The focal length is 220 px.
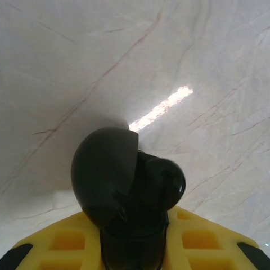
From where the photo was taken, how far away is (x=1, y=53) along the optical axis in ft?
0.235

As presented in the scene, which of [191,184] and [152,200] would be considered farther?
[191,184]

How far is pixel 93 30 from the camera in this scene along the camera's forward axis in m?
0.079

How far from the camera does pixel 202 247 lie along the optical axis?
6.6 centimetres

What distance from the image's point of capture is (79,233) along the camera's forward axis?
6.6cm

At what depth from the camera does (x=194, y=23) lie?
0.091 meters

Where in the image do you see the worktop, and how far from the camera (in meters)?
(40, 72), 0.078 meters

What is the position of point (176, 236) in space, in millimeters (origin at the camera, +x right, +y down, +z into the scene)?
(12, 29, 64)

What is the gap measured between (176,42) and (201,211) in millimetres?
105

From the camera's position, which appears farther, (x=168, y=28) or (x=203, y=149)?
(x=203, y=149)

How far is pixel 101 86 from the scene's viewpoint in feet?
0.289

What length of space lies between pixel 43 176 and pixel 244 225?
0.506ft

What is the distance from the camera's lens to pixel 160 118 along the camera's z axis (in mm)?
104

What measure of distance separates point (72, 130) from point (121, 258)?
0.052 meters

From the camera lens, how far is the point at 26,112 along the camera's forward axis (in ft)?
0.268

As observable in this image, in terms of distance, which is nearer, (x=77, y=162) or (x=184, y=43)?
(x=77, y=162)

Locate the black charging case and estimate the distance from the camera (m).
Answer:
(110, 174), 0.065 m

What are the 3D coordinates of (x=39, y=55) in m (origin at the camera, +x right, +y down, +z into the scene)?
(-0.033, -0.028, 0.076)

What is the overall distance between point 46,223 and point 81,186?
0.179 feet
